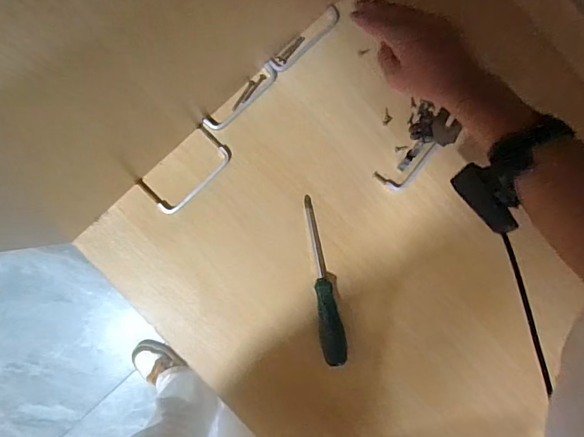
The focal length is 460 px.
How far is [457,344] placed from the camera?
0.56 meters

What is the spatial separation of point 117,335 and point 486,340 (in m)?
0.98

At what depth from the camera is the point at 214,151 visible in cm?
52.6

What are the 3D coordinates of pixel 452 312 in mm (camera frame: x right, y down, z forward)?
(193, 114, 559)

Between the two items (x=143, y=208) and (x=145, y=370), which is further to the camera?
(x=145, y=370)

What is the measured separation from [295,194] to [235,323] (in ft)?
0.55

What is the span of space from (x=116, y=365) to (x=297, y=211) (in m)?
0.94

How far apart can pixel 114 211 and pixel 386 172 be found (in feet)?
1.05

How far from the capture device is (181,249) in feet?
1.73

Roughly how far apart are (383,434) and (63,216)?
450mm

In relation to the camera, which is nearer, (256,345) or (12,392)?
(256,345)

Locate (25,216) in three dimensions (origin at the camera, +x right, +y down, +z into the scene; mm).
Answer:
(-281, -2, 472)

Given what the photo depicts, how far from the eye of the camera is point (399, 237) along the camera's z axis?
548 mm

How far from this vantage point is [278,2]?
52.5cm

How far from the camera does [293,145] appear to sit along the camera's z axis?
21.11 inches

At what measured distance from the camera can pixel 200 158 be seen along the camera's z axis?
52.6 centimetres

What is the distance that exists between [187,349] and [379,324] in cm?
22.8

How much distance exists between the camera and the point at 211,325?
529 millimetres

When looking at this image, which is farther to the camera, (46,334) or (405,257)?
(46,334)

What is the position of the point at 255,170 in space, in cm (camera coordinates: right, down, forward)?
(-4.3, -5.6, 53.1)

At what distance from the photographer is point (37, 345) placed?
1211mm
